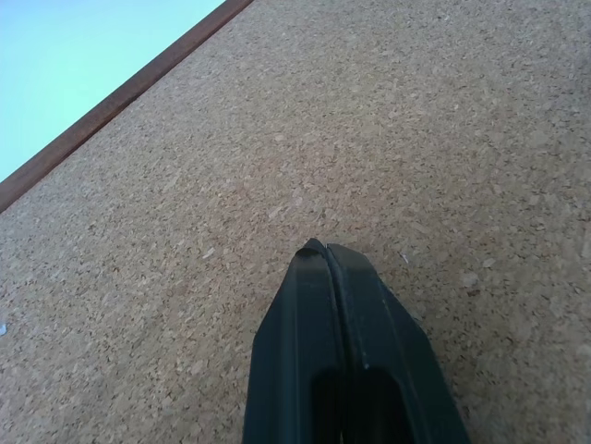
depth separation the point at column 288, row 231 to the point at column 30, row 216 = 4.1 centimetres.
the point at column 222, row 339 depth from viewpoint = 10.1 centimetres.
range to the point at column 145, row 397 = 9.8 centimetres.
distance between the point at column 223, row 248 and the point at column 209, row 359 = 3.5 centimetres.
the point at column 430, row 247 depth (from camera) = 10.0 centimetres.
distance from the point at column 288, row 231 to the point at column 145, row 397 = 6.2 centimetres.
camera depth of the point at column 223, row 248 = 11.9 centimetres.
